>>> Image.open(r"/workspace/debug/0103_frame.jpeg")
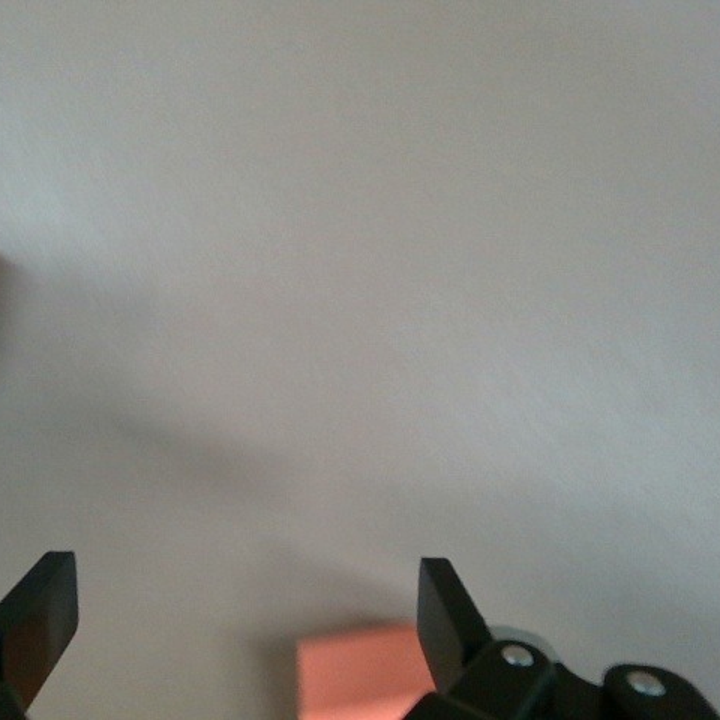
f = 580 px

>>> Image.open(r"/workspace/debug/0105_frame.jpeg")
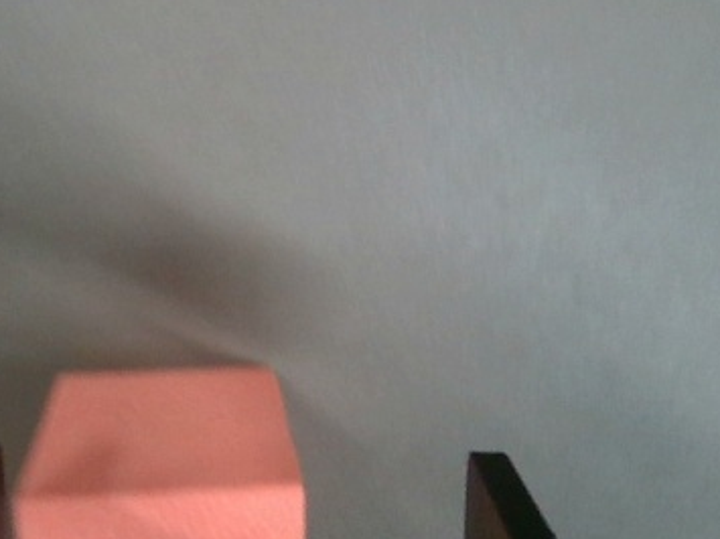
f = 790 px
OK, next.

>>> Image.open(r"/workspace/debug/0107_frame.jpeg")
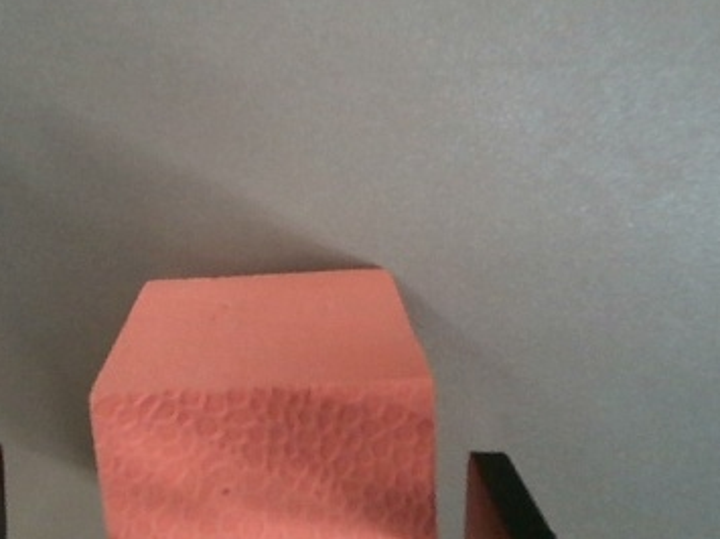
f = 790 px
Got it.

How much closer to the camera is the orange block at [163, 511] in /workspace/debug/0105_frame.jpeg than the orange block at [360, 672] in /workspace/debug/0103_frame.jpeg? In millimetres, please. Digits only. 97
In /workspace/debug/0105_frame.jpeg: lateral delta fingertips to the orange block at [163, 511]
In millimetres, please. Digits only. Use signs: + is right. -15
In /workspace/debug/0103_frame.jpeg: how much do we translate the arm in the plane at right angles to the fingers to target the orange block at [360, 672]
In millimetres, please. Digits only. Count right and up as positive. (44, -81)
